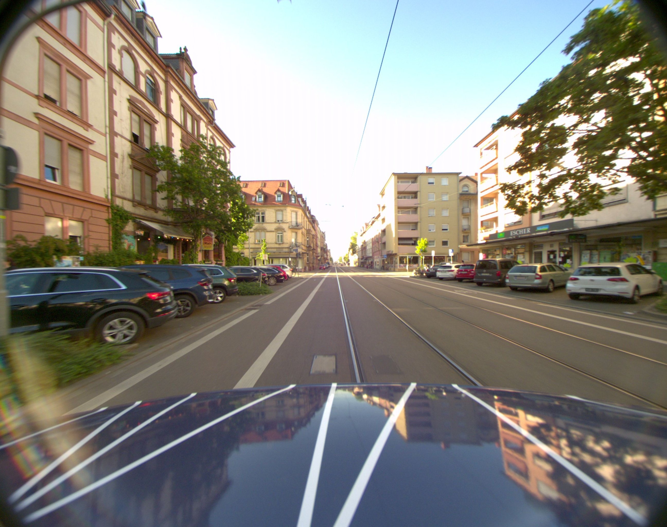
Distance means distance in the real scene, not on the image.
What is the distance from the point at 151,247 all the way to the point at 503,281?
2299 cm

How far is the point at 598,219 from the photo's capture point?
15.6 m

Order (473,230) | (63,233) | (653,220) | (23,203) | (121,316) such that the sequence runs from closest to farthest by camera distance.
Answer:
(121,316), (23,203), (63,233), (653,220), (473,230)

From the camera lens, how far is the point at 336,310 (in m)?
8.32

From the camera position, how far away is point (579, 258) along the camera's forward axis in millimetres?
16900

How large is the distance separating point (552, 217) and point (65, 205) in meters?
31.4

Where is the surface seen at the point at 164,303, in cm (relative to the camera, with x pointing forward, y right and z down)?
(522, -380, 83)

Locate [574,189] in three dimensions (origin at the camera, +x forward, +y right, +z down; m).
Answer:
(10.70, 10.96, -3.51)

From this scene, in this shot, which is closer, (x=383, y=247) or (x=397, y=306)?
(x=397, y=306)

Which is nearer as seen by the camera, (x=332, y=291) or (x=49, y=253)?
(x=49, y=253)

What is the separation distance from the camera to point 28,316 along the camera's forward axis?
3.93m

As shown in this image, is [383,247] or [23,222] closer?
[23,222]

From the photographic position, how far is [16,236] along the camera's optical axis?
9132 mm

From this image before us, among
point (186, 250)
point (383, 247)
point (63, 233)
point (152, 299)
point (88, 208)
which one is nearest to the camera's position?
point (152, 299)

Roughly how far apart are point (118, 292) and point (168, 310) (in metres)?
1.11

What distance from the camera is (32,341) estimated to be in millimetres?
3899

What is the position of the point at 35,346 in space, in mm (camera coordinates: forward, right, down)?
(3286, -4200, 1126)

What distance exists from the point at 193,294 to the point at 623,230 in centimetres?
2277

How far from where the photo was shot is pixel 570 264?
1754 centimetres

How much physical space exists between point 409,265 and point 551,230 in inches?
1032

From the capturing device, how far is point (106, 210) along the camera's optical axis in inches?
502

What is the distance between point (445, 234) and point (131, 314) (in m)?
44.7

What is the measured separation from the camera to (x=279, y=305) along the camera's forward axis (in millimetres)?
10047
